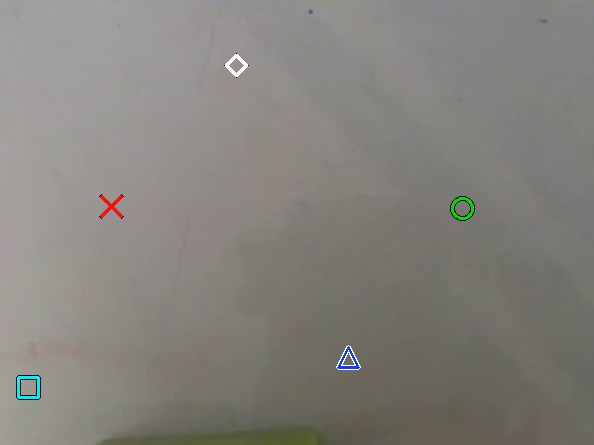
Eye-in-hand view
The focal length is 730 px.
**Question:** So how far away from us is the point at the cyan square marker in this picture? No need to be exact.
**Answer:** 96 mm.

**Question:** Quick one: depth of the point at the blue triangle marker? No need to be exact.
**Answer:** 94 mm.

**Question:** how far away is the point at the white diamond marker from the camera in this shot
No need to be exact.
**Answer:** 98 mm.

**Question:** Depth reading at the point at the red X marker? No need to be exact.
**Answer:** 97 mm.

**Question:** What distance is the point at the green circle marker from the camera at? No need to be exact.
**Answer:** 95 mm.

